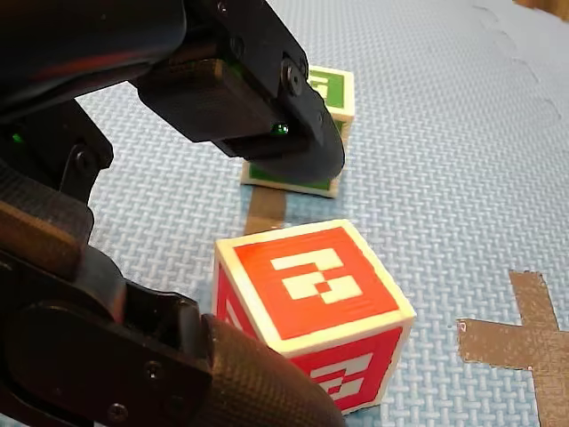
Q1. Work out how far the surface at (469, 345) is from the camera's viewpoint.
A1. 153 mm

Q2. depth of the surface at (136, 200)
A2. 187 mm

Q3. What depth does the camera see the surface at (501, 214) at?
A3. 198 mm

Q4. What distance is the surface at (94, 104) from the camera at?
A4. 231 mm

